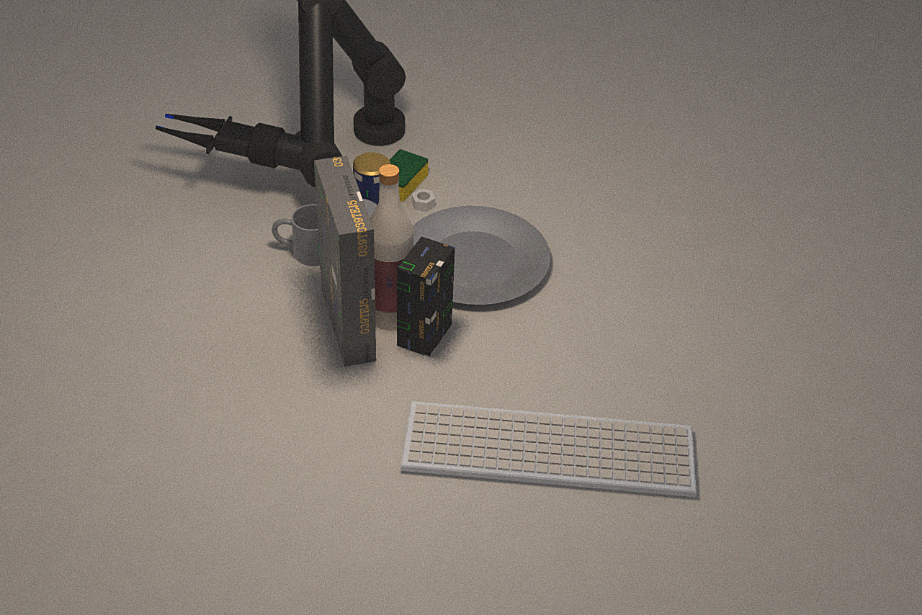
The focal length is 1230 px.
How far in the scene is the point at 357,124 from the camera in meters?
2.399

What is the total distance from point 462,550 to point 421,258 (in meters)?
0.462

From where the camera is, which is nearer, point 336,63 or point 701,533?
point 701,533

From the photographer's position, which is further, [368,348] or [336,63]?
[336,63]

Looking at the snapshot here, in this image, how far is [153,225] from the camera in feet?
7.254

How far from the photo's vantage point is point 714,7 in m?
2.840

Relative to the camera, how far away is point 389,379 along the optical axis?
195.6cm

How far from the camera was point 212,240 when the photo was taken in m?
2.185

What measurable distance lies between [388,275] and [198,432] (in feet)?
1.250

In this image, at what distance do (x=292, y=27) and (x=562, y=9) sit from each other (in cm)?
61.5

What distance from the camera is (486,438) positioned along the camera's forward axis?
1857 mm

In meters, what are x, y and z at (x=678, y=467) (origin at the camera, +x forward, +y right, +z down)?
(1.825, 0.323, 0.237)

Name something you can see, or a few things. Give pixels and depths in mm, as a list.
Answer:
- nut [423, 200]: 2256 mm
- box [425, 296]: 1907 mm

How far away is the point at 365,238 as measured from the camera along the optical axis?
1.802 metres

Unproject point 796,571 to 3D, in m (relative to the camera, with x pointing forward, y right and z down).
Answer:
(1.719, 0.468, 0.368)

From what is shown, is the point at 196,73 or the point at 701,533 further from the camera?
the point at 196,73

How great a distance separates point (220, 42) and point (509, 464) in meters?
1.304

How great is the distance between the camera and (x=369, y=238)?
1.803 meters
